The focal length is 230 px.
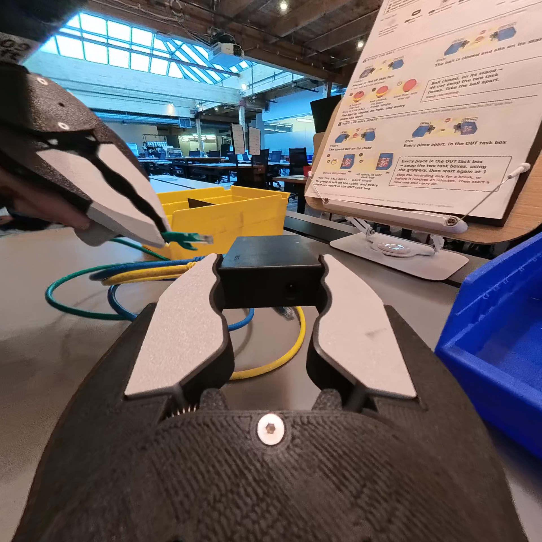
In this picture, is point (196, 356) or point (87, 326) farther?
point (87, 326)

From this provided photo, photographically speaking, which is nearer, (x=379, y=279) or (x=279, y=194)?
(x=379, y=279)

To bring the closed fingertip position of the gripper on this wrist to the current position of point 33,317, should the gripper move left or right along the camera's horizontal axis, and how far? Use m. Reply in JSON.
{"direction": "left", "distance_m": 0.288}

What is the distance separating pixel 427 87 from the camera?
0.35 meters

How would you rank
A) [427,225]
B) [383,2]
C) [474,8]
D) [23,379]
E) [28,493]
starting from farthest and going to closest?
1. [383,2]
2. [474,8]
3. [427,225]
4. [23,379]
5. [28,493]

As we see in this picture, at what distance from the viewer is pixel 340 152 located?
0.42 meters

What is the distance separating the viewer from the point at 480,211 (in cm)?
27.8

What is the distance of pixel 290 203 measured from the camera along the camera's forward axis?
4.74m

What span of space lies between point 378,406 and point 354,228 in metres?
0.63

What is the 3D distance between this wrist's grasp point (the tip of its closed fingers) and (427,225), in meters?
0.28

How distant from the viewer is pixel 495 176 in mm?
279

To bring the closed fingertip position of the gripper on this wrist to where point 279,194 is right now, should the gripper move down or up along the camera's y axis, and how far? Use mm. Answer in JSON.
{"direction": "up", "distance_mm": 156}

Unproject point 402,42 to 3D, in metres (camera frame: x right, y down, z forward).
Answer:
(0.224, -0.390, 0.389)

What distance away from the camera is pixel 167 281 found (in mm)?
358

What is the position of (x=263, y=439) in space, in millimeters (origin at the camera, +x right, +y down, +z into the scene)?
(-2, 37, 49)

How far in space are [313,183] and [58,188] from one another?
1.244 feet

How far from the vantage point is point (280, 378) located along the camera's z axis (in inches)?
7.93

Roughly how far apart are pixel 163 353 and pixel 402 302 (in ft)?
1.05

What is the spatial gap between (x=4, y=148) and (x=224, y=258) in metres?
0.15

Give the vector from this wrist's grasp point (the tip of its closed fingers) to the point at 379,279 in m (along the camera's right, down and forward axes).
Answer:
(0.175, 0.021, 0.224)

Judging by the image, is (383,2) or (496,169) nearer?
(496,169)

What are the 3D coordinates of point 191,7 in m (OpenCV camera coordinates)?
(-1.469, -4.854, 4.189)

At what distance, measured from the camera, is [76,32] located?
469.3cm

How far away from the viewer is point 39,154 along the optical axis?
147 mm

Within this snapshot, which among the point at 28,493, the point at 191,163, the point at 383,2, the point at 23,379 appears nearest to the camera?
the point at 28,493

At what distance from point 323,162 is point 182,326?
0.44 meters

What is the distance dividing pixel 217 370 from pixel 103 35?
7743 millimetres
